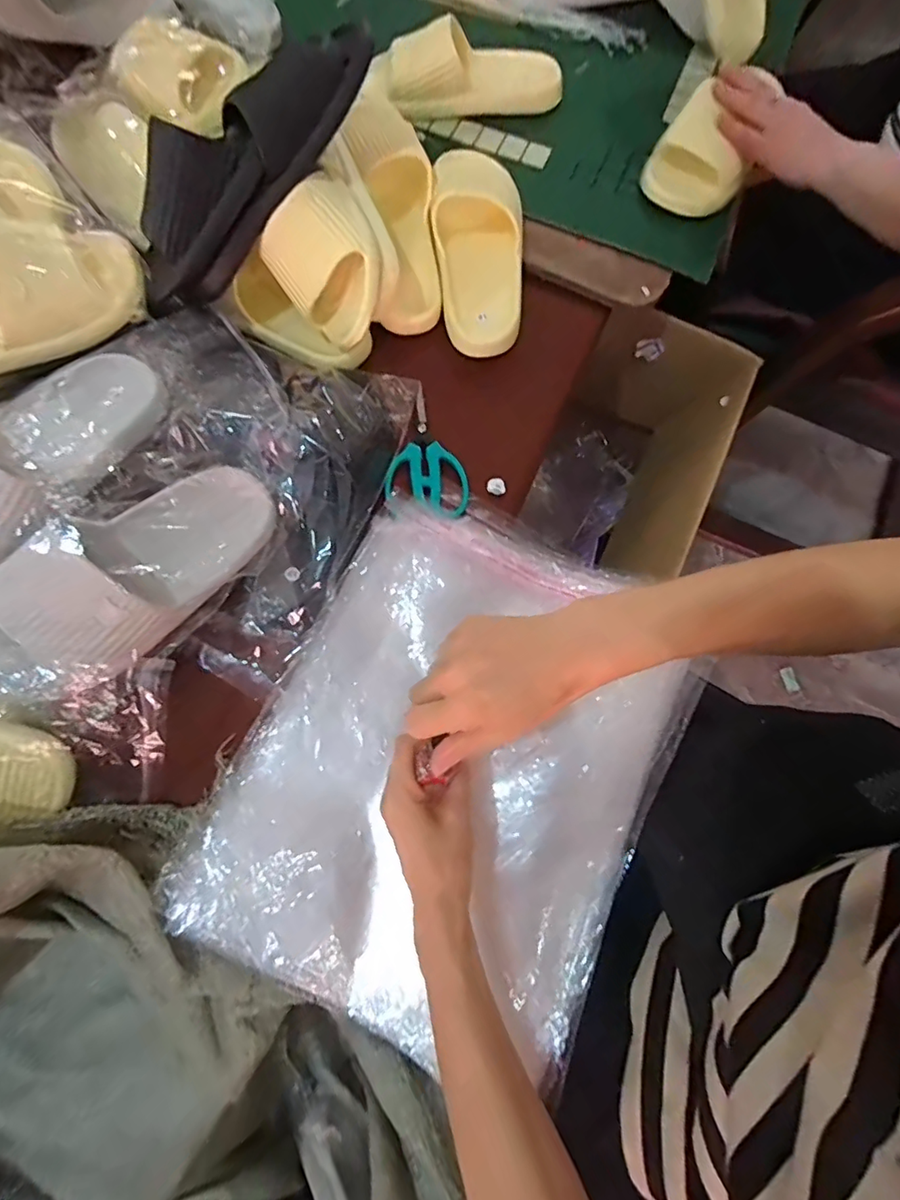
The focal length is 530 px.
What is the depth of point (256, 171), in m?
0.44
